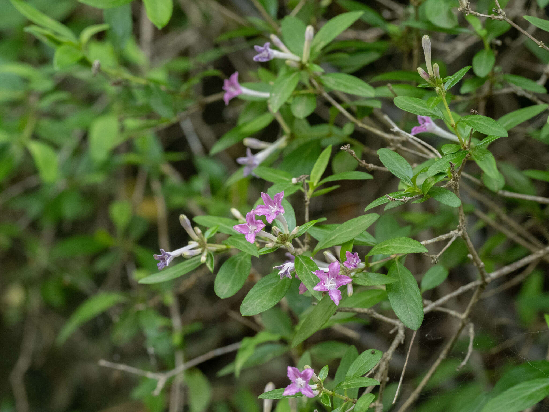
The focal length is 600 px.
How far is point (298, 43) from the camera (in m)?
0.248
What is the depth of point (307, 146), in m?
0.268
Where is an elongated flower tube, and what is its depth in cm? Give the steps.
Location: (432, 128)
Edges: (415, 126), (459, 139)
Size in the image = √((459 - 415)² + (139 - 126)²) = 46 px
Physical size ≈ 1.8 cm
Distance from the camera = focal length · physical size / size in the image = 600 · 1.8 / 46 = 23.5 cm
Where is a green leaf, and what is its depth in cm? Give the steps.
Location: (405, 296)
Edges: (394, 260), (415, 330)
Size in the image = √((415 - 394)² + (330 - 260)²) = 73 px
Physical size ≈ 2.4 cm
Distance from the camera = focal length · physical size / size in the image = 600 · 2.4 / 73 = 19.7 cm
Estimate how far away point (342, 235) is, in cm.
20.3
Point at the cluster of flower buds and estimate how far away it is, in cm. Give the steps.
Location: (191, 247)
Edges: (155, 258), (213, 233)
Size in the image = √((213 - 155)² + (258 - 233)²) = 63 px
Physical size ≈ 2.3 cm
Distance from the camera = focal length · physical size / size in the image = 600 · 2.3 / 63 = 21.9 cm
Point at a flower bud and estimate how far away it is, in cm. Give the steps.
Location: (427, 52)
Edges: (425, 35), (431, 75)
Size in the image = √((431 - 425)² + (75 - 35)²) = 40 px
Physical size ≈ 1.4 cm
Distance from the camera = focal length · physical size / size in the image = 600 · 1.4 / 40 = 21.0 cm
